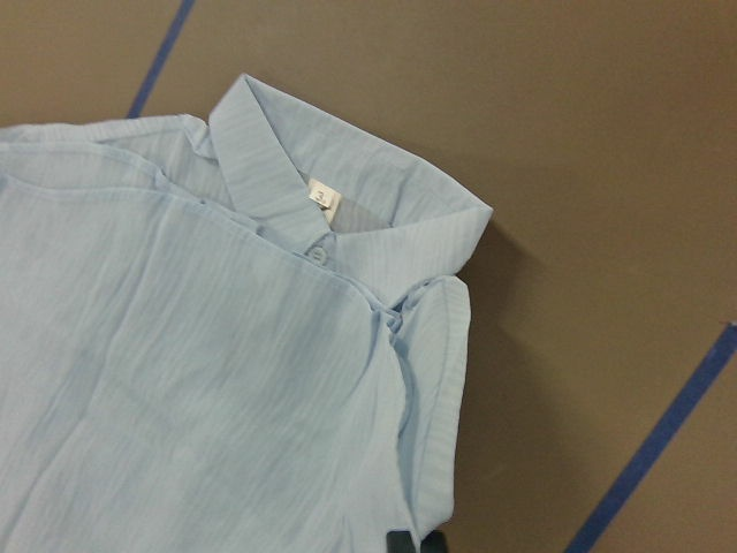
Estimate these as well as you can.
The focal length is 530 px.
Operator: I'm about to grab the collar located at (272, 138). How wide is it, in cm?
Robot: About 8.2 cm
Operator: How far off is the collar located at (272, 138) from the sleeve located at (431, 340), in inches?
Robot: About 6.8 in
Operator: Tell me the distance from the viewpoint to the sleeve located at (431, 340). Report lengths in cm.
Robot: About 24.7 cm
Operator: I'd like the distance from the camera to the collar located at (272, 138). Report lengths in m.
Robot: About 0.336 m
